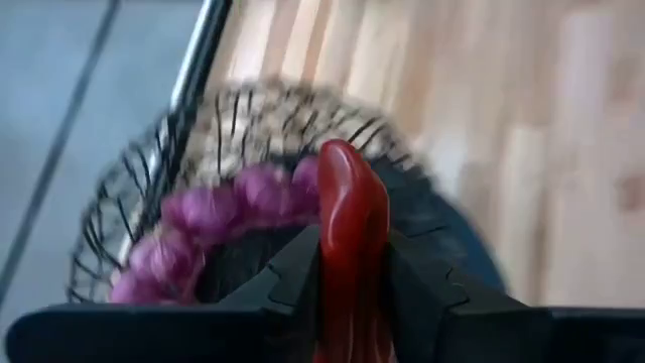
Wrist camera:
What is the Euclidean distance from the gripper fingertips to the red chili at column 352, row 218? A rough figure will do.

0.03 m

